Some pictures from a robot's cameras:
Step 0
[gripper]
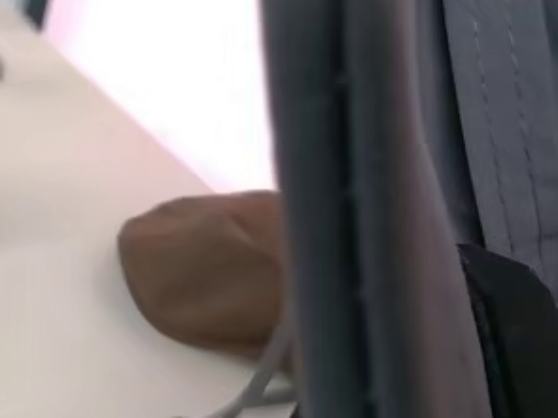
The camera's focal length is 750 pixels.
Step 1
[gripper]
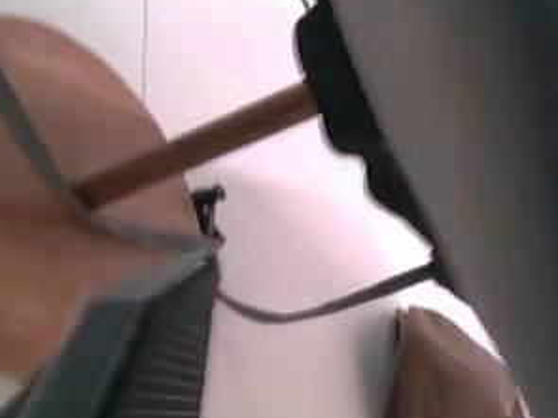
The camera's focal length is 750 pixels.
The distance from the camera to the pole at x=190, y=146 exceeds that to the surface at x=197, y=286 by 19.9 centimeters.
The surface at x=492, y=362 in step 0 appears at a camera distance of 6.6 centimeters.
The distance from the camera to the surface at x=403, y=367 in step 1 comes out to 46.2 centimeters.
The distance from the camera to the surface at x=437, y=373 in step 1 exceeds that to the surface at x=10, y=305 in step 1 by 20.1 centimeters.
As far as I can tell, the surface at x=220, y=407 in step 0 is 48.8 centimeters from the camera.
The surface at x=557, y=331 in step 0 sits 7.0 centimeters from the camera.
